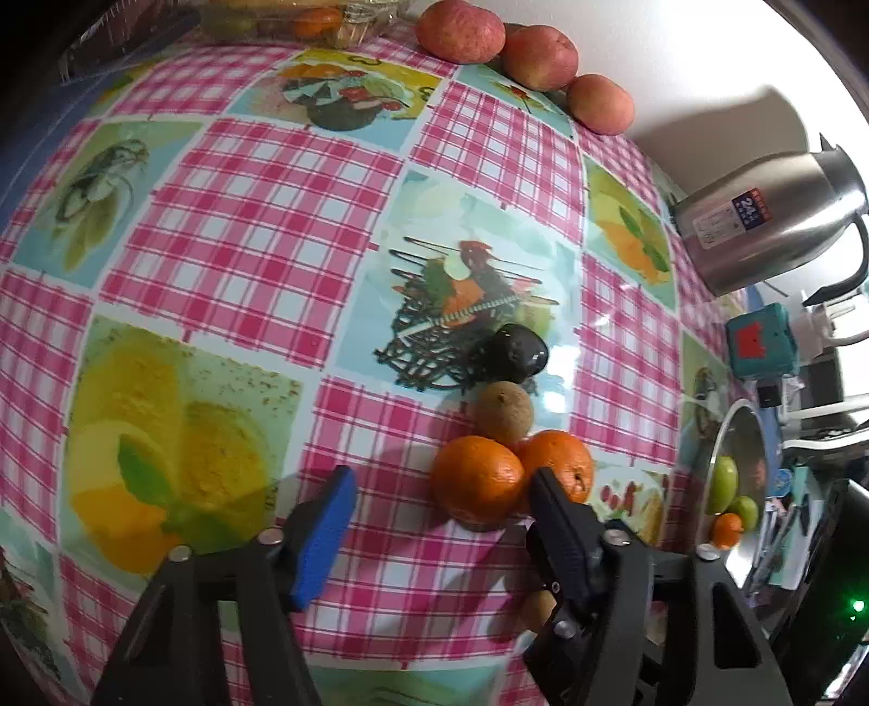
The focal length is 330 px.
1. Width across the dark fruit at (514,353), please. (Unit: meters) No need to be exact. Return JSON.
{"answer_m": 0.03}
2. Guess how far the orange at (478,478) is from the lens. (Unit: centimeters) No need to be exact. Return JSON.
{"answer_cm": 11}
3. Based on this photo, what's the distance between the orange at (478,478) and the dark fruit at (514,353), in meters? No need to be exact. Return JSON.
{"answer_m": 0.06}
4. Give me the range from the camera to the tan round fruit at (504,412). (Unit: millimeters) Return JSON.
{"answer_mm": 131}
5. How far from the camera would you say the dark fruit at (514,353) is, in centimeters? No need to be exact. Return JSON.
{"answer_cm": 14}
